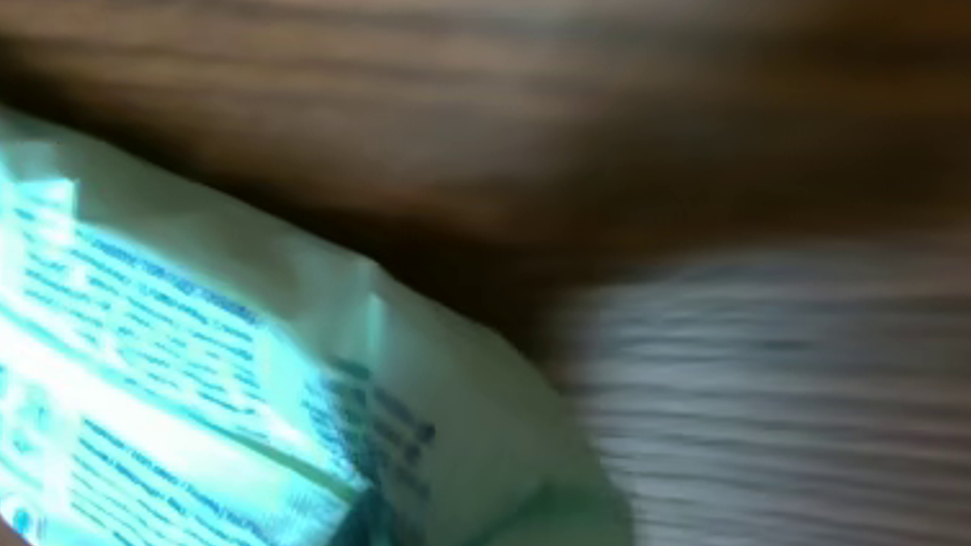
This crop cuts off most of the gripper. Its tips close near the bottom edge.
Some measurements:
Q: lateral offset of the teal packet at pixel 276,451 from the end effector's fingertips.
Looks like 2.2 centimeters to the left.
